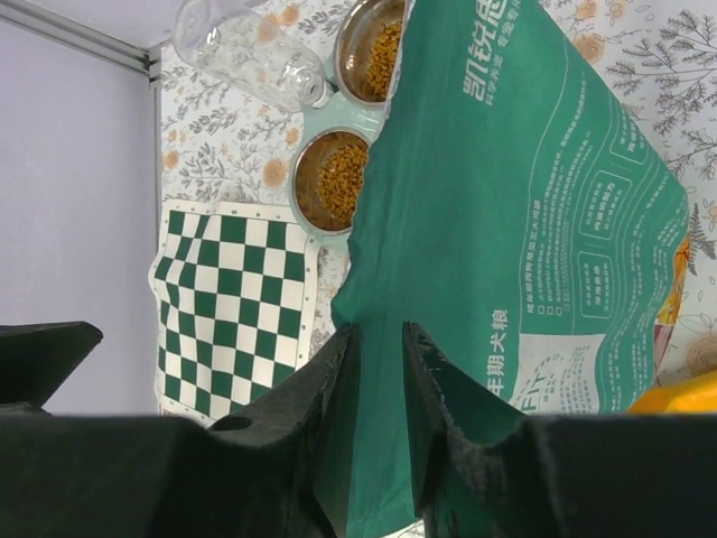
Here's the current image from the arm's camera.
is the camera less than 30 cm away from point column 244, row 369 No
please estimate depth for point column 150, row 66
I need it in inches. 33.7 in
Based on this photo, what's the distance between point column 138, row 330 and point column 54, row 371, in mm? 642 mm
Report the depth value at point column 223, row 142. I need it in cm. 72.0 cm
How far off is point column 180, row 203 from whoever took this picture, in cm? 76.8 cm
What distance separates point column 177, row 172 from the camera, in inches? 30.6 in
